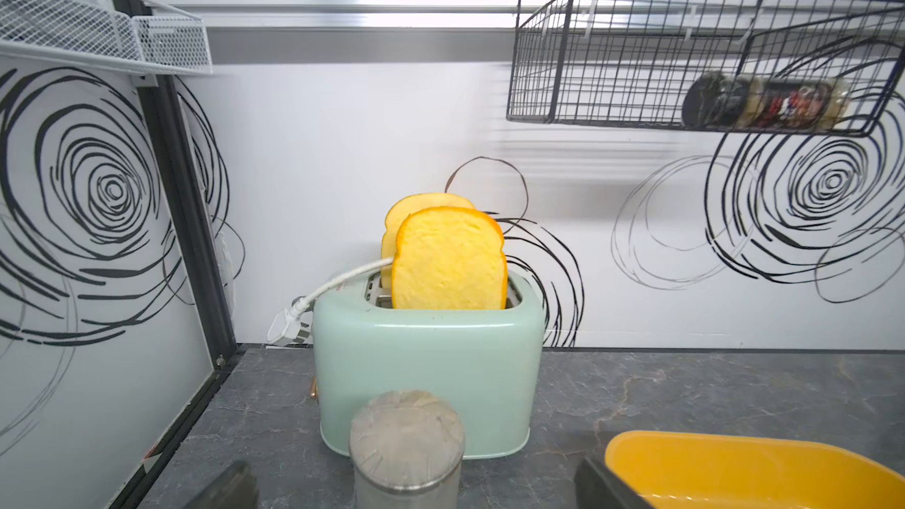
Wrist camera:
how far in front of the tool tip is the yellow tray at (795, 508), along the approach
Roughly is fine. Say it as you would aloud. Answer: one hundred twenty-eight millimetres
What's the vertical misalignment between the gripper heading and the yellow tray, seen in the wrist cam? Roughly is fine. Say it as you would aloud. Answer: two hundred thirty-nine millimetres down
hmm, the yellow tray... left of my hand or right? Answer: right
